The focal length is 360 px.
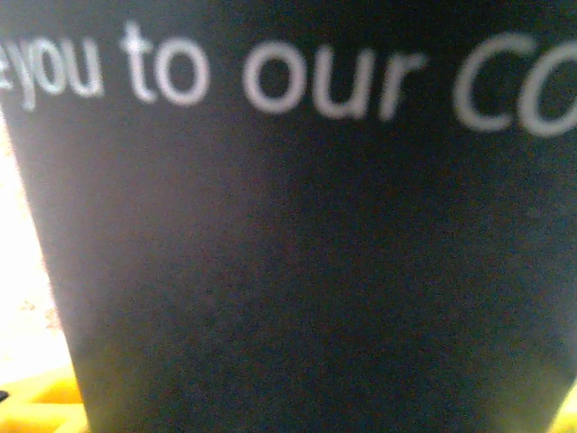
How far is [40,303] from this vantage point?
1.765ft

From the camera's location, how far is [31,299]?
52.9cm

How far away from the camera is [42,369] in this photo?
0.54 meters
